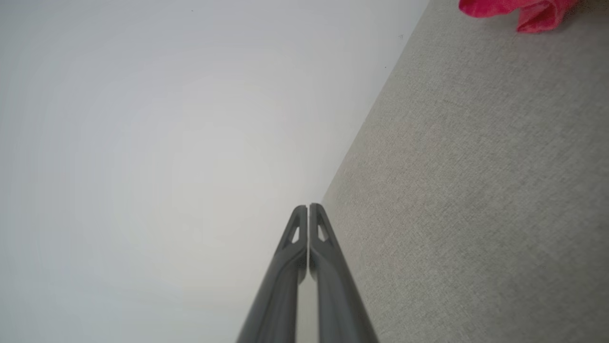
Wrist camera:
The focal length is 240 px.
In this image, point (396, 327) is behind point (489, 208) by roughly 4.7 centimeters.
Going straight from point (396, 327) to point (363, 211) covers 13.3 centimeters.
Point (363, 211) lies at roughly 30.2 centimeters from the camera.
